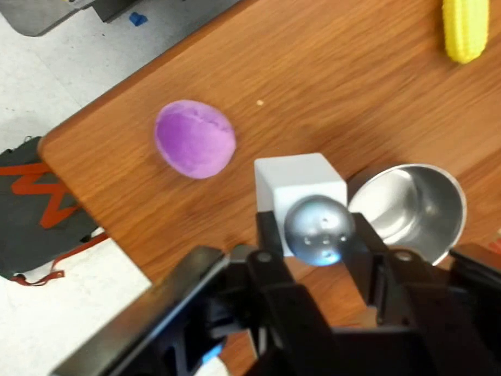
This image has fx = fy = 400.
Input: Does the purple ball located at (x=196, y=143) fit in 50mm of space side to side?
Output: no
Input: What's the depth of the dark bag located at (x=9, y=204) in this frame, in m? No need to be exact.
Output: around 0.97m
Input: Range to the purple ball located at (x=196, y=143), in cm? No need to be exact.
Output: around 31cm
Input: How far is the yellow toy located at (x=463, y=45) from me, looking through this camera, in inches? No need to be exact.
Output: around 13in
